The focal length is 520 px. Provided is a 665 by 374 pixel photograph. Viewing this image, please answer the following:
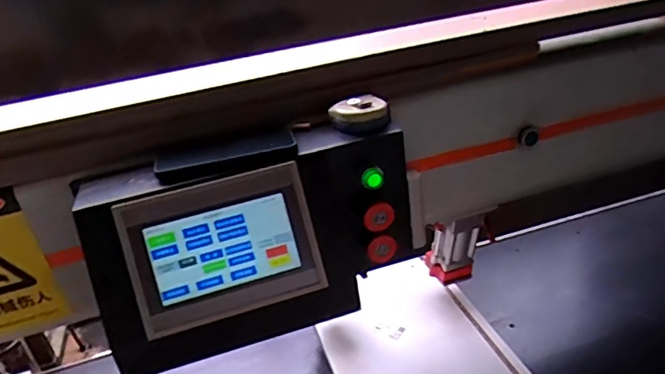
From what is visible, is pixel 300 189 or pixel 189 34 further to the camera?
pixel 189 34

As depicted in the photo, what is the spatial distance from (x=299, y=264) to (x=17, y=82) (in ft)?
6.448

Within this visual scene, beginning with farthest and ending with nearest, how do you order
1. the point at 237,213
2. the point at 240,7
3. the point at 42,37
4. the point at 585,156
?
the point at 42,37, the point at 240,7, the point at 585,156, the point at 237,213

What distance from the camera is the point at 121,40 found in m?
1.954

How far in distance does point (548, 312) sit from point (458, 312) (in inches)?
13.86

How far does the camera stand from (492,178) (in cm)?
90.0

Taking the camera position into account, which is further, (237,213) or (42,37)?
(42,37)

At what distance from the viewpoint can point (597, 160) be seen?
1017 millimetres

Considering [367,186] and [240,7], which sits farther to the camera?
[240,7]

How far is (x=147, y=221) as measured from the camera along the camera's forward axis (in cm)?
57.7

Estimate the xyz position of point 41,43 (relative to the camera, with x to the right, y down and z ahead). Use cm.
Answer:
(-111.5, -55.0, 200.0)

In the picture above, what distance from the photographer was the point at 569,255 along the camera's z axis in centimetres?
125.8

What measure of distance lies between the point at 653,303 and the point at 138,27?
6.073 feet

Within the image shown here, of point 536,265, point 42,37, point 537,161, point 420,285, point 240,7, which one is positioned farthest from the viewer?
point 42,37

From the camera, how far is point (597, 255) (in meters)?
1.236

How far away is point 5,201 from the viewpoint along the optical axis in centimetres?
62.9

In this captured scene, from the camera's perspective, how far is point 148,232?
574 millimetres

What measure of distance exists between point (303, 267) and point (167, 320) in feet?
0.522

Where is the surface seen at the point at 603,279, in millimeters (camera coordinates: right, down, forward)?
(644, 219, 1239)

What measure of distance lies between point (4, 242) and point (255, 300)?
1.078 feet

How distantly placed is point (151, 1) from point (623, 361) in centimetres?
185.3

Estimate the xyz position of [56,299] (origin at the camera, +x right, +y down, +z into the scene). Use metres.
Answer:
(-0.364, 0.148, 0.689)

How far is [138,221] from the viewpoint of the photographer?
1.885ft
